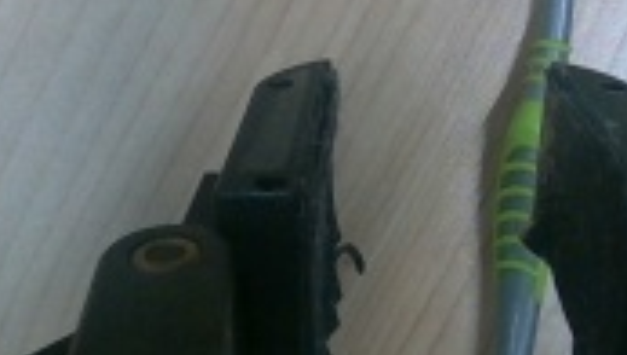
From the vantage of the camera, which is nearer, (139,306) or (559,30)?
(139,306)

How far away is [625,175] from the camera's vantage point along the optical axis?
0.079 m

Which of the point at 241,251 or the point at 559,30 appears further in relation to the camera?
the point at 559,30

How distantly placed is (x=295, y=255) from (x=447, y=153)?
87 mm

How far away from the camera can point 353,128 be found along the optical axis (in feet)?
0.528

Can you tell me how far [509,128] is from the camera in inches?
6.16

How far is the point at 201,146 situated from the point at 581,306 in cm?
9.4

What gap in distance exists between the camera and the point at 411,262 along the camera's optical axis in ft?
0.537

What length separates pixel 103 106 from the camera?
0.540 feet

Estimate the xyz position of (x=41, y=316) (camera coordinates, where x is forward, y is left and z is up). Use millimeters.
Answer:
(171, 56, -29)

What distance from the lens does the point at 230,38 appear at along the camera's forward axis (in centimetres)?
16.1

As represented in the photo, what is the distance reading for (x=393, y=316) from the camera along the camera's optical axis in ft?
0.542

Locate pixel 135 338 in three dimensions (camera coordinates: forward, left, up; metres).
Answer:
(0.066, 0.014, -0.013)

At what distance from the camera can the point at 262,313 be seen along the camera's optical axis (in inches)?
3.19

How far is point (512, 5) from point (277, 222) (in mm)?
97

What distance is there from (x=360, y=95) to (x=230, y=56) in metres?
0.028

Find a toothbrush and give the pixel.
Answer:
(538, 161)
